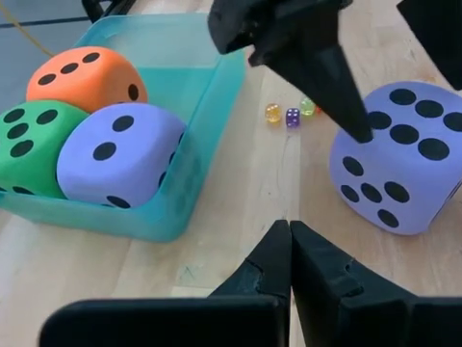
In a horizontally flipped, selfie-style version of this photo, is the orange die seen at (x=89, y=78) on the right or left? Format: JSON
Answer: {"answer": "right"}
Excluding the object nearer the right edge of the view, which one remains, the orange die seen at (x=89, y=78) or the green die seen at (x=13, y=149)? Format: JSON
Answer: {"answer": "the green die"}
To widen the gap between the green die seen at (x=13, y=149) and the purple die seen at (x=118, y=148) by nudging only the purple die seen at (x=118, y=148), which side of the purple die seen at (x=118, y=148) do you touch, left or right, in the camera's view? Format: JSON
Answer: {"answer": "left"}
